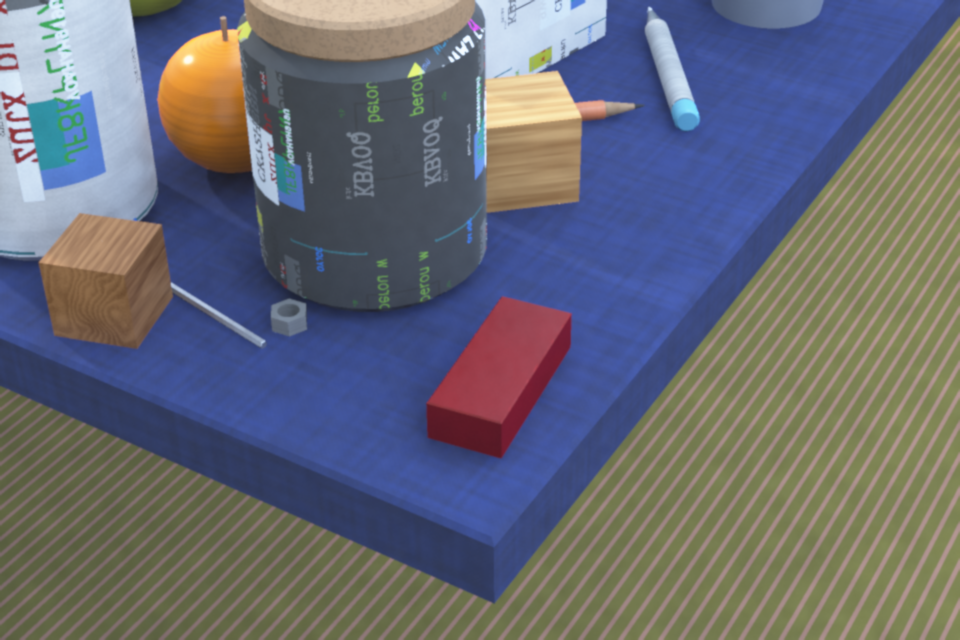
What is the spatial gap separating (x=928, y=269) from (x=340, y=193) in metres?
1.462

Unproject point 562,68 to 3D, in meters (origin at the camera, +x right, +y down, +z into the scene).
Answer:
(0.039, -0.119, 0.755)

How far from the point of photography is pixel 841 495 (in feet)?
5.233

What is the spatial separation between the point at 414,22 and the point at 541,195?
0.141m

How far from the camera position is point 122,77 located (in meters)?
0.608

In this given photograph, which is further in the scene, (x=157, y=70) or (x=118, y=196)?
(x=157, y=70)

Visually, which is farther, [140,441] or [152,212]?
[152,212]

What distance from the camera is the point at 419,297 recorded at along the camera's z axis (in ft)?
1.958

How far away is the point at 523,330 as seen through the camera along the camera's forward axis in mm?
566

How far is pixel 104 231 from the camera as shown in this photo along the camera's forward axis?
58.8cm

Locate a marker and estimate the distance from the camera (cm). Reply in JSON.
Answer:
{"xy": [671, 73], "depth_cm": 72.7}

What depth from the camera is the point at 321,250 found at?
1.910 feet

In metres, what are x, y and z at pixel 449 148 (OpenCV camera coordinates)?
(-0.011, -0.061, 0.568)

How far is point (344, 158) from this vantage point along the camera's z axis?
1.822 ft

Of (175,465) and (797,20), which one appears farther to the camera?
(175,465)

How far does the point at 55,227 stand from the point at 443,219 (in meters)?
0.155

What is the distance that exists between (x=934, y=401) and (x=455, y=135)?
4.117ft

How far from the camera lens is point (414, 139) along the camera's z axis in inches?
21.87

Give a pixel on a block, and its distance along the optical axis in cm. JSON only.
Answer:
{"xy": [499, 377], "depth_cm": 54.5}
